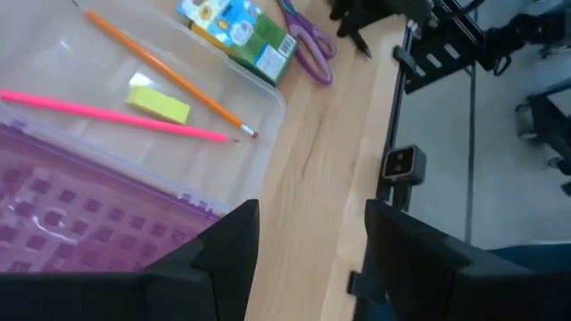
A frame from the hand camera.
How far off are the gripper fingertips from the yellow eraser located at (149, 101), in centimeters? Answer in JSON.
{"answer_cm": 19.9}
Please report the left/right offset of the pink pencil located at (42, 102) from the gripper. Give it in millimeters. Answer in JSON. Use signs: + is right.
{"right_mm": -188}
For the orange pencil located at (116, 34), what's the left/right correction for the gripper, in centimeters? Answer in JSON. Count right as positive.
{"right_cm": -15.8}
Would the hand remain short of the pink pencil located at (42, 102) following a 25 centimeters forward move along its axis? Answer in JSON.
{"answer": false}
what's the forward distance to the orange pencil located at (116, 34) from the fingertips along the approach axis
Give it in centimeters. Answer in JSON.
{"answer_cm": 17.3}
